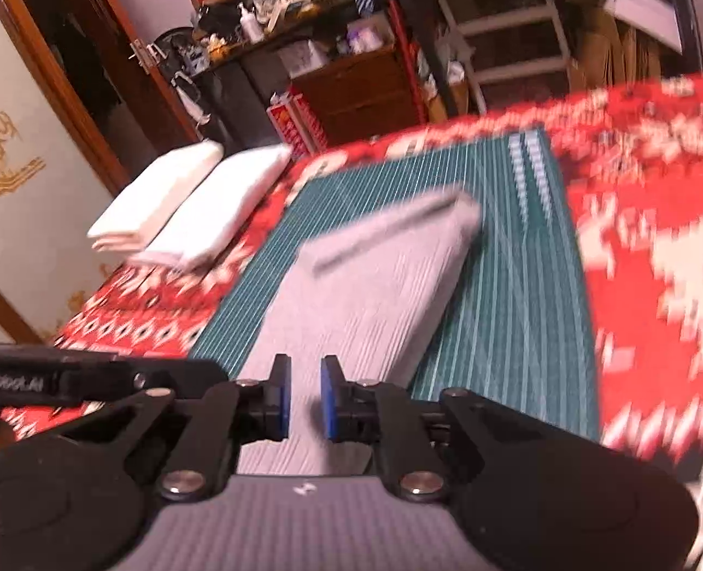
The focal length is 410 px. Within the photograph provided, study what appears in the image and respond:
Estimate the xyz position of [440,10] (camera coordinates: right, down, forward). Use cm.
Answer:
(39.9, -110.9, 135.8)

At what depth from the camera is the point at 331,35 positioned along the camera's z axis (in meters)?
1.531

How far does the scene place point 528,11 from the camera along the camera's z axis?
47.48 inches

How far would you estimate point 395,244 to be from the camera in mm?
265

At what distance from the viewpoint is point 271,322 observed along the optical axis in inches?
10.87

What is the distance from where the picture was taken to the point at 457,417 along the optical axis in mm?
77

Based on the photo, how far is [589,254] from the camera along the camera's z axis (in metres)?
0.238

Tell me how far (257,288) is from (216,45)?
1836 millimetres

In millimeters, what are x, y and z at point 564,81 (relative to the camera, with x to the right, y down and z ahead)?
(902, -810, 1342)

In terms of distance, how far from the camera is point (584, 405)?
16.9 centimetres

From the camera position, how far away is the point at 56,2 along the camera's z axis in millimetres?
1699

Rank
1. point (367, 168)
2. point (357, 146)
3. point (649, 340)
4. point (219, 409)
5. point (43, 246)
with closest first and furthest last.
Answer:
point (219, 409), point (649, 340), point (367, 168), point (357, 146), point (43, 246)

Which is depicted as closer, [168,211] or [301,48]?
[168,211]

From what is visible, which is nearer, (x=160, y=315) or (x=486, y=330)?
(x=486, y=330)

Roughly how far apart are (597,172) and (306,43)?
5.209 feet

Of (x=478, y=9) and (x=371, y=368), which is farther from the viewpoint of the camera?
(x=478, y=9)

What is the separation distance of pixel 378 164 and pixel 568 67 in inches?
53.76

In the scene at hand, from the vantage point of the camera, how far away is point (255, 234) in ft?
1.549

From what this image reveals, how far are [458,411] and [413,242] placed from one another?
0.191m

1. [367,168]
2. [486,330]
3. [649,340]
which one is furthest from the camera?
[367,168]

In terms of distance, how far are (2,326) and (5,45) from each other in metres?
1.185

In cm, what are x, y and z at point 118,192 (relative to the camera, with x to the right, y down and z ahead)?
(-100.5, -40.3, 151.9)

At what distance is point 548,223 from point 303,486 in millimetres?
279
